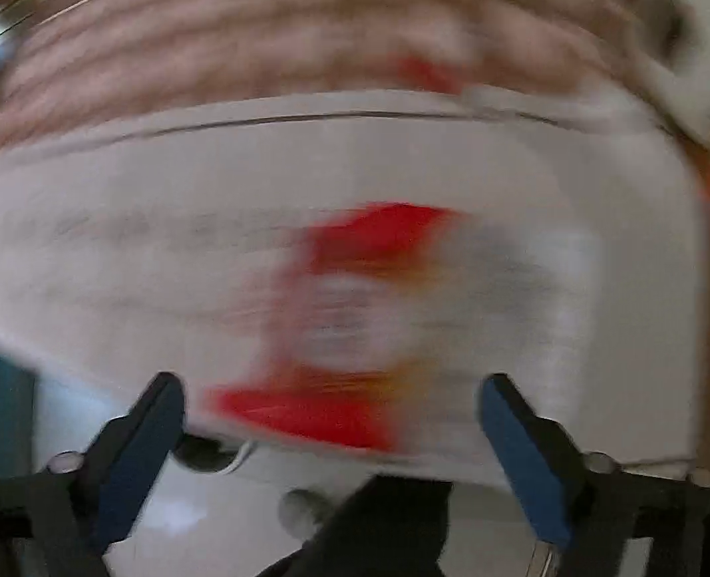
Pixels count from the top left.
1. camera to pixel (539, 124) distance pls
In cm, please.
25.4 centimetres
2. does pixel (353, 303) sit closer to the lens than pixel (21, 25) does
yes
3. Find the distance between pixel (490, 110) and pixel (503, 25). In cm, please.
9.4 centimetres
4. Pixel (483, 62) is less than 21 centimetres from camera, true?
no
